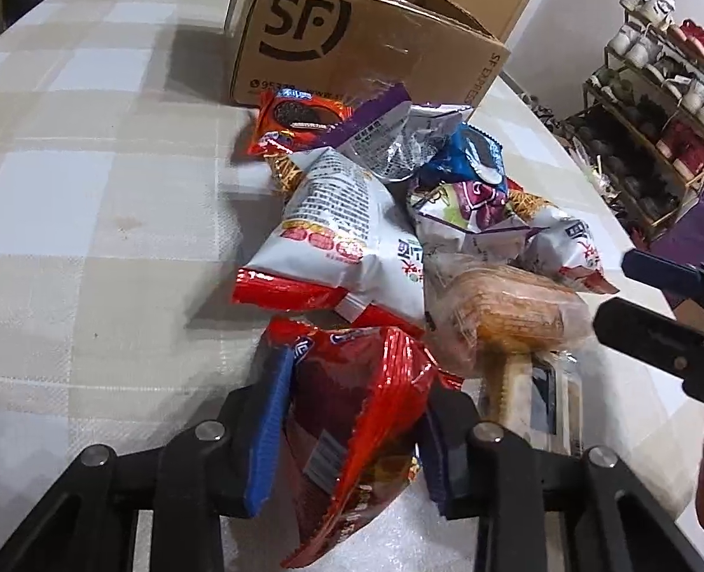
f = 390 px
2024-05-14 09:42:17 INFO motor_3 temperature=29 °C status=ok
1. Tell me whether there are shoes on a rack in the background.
Yes, there are.
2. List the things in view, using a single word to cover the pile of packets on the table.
Snacks
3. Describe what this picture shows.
A gripper closes around a shiny red packet on a checked tablecloth, with a pile of wrapped snacks and a cardboard box behind it.
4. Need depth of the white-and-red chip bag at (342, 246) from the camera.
The camera is 14.0 centimeters from the white-and-red chip bag at (342, 246).
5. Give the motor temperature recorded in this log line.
29 °C
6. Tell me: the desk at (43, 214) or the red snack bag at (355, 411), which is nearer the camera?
That's the red snack bag.
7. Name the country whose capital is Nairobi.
Nairobi is the capital of Kenya.
